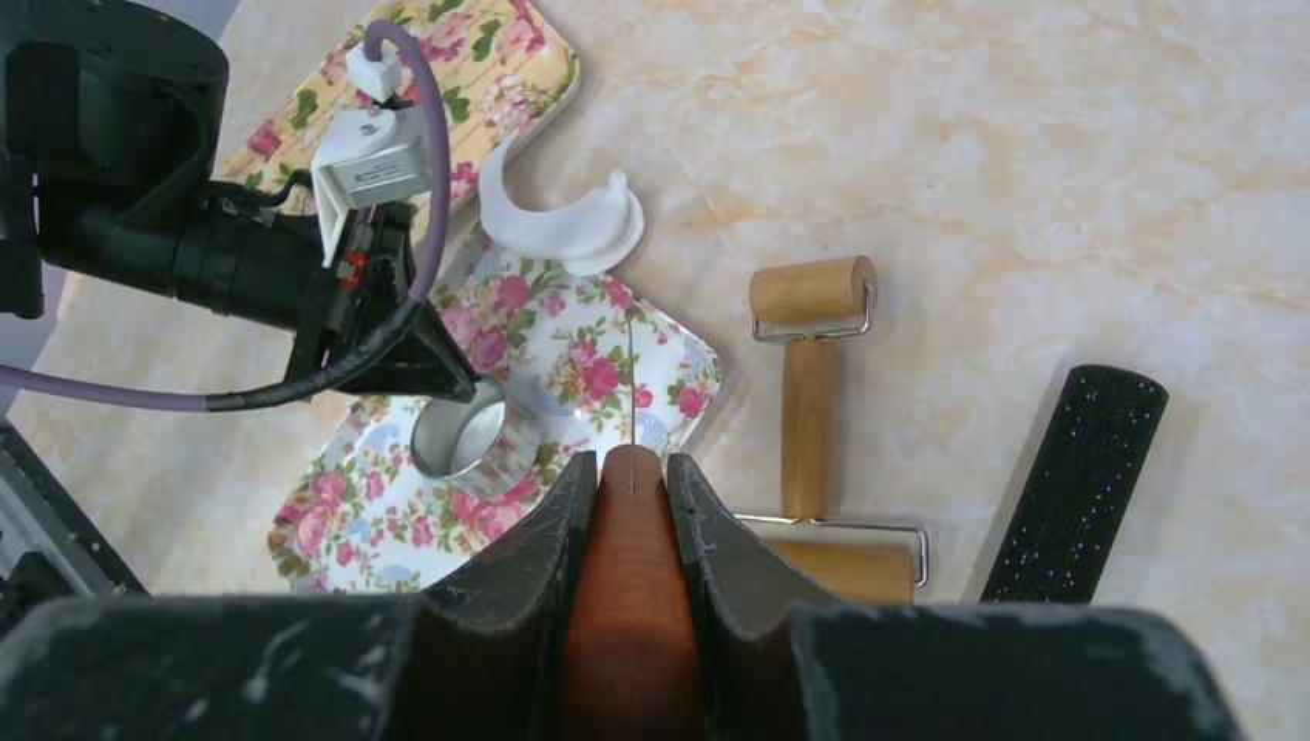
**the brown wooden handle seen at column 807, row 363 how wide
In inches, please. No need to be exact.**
About 1 inch.

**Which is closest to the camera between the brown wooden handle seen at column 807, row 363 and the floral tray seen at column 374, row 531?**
The brown wooden handle.

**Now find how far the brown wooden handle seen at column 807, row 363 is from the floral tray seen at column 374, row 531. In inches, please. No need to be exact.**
About 12 inches.

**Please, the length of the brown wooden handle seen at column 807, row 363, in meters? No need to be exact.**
About 0.09 meters.

